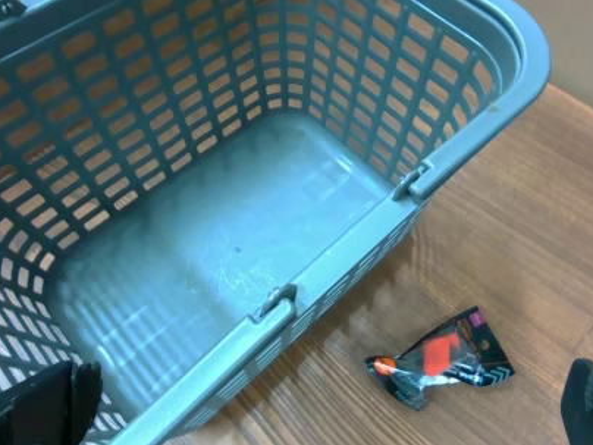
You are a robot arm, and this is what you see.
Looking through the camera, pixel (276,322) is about 222 mm away.
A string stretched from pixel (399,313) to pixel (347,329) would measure 60 mm.
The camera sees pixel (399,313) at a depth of 509 mm.
